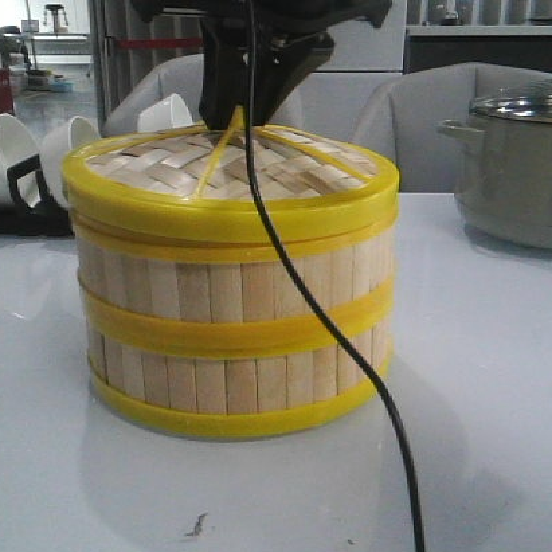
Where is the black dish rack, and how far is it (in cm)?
(57, 222), 75.9 cm
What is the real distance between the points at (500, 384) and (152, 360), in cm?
24.3
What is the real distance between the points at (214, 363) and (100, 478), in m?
0.09
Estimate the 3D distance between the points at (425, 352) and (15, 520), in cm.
30.9
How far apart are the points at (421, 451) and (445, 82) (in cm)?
88.2
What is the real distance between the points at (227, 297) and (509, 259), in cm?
44.1
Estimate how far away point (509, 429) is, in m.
0.41
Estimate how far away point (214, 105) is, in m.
0.41
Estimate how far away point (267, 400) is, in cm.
39.3
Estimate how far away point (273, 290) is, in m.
0.37
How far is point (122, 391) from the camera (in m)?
0.41
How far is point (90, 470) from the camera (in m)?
0.38
